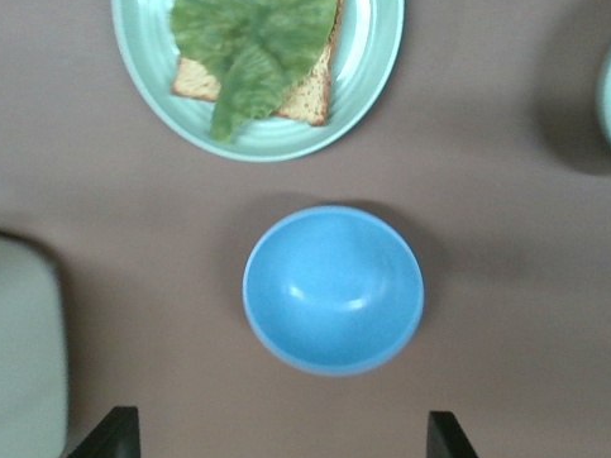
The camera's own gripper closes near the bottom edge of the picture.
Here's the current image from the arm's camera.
Determine how far the end effector tips are from the blue bowl at (x=332, y=277). (in centimeters) Number only.
25.0

